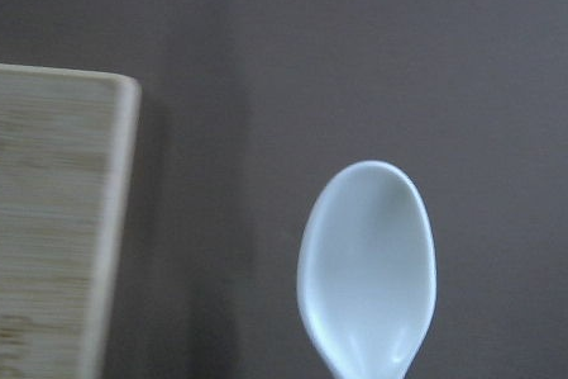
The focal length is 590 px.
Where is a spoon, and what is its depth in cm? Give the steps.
Location: (367, 261)
Edges: (299, 300), (434, 300)
Span in the image = 434 - 299 = 135 px
Physical span ≈ 3.6 cm
Depth = focal length · physical span / span in the image = 590 · 3.6 / 135 = 15.7 cm
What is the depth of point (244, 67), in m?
0.22
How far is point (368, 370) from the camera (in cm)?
14.6
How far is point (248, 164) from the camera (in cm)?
21.8
